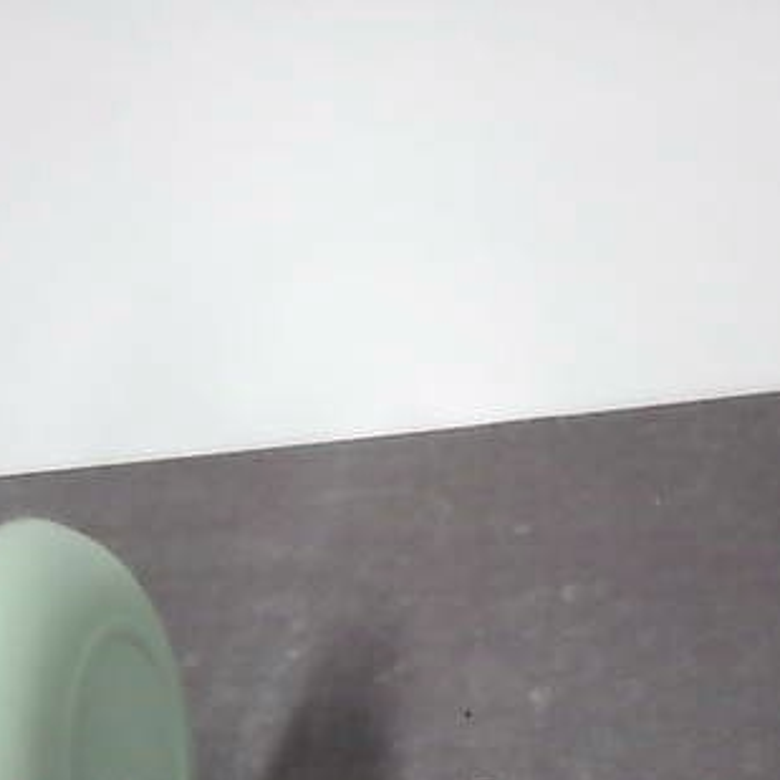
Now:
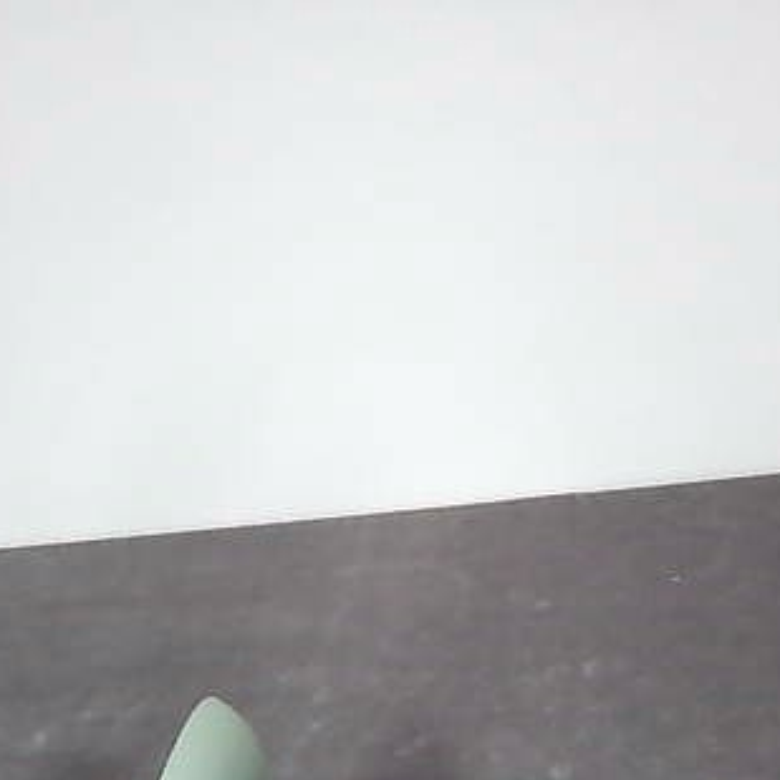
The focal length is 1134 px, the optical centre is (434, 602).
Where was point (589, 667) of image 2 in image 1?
[569, 591]
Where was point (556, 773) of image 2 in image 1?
[536, 696]
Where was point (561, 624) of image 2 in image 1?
[541, 548]
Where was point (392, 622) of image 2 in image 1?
[370, 548]
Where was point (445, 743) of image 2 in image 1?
[425, 668]
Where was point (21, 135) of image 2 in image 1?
out of view
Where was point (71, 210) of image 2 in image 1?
[31, 124]
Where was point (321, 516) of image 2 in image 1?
[298, 442]
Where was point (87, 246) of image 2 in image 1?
[48, 161]
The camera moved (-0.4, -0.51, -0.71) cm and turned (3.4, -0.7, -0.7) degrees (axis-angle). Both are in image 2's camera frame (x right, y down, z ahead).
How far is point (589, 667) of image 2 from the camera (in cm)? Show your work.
In image 1: (569, 591)
Lens distortion: small
With the camera's turn undone = (569, 591) rotated by (-3.4, 0.7, 0.7) degrees = (583, 660)
Shift in y = 660 - 667 = -7 px, too small to triangulate
Depth by eye ~ 68.6 cm
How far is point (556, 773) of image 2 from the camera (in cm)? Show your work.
In image 1: (536, 696)
Lens distortion: small
With the camera's turn undone = (536, 696) rotated by (-3.4, 0.7, 0.7) degrees = (549, 766)
Shift in x = 549 - 556 = -7 px, too small to triangulate
Depth by eye ~ 62.3 cm
